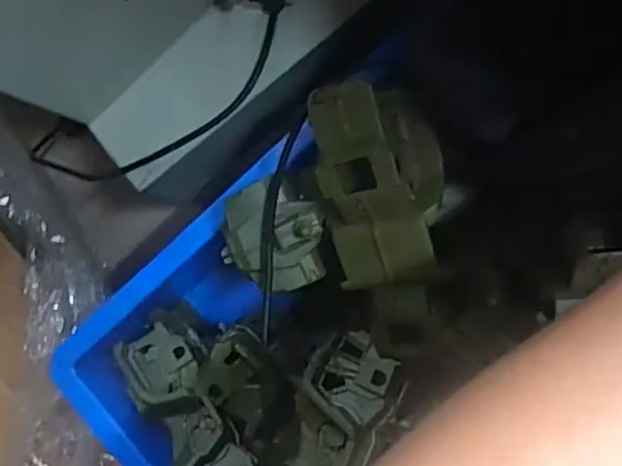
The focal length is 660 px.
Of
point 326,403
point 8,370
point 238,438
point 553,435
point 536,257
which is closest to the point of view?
point 553,435

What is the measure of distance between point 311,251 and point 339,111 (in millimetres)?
106

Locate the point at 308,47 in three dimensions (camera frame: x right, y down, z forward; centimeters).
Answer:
(-0.2, -15.0, 53.1)

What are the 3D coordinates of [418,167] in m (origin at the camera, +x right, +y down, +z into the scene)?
(0.066, -0.040, 0.405)

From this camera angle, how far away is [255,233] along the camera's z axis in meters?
0.45

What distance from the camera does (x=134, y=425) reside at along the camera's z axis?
1.638 feet

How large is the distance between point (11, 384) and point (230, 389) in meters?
0.34

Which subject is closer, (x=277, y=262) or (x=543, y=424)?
(x=543, y=424)

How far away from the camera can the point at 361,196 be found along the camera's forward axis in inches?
15.53

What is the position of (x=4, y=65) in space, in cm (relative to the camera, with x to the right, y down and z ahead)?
(-20.1, -11.0, 41.7)

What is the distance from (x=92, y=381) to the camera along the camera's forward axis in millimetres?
496

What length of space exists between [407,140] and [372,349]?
0.14m

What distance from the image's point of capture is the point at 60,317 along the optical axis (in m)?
0.62

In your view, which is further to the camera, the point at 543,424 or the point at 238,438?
the point at 238,438

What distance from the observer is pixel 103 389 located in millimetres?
498

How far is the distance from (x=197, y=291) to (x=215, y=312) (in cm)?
3.0

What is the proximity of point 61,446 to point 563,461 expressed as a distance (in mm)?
616

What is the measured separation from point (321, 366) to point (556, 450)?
0.889 feet

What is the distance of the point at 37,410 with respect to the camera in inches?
26.03

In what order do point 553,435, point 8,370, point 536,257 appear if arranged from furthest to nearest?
point 8,370
point 536,257
point 553,435

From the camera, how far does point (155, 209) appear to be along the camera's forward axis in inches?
34.14

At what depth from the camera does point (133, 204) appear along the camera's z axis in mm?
844

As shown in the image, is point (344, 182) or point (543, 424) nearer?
point (543, 424)
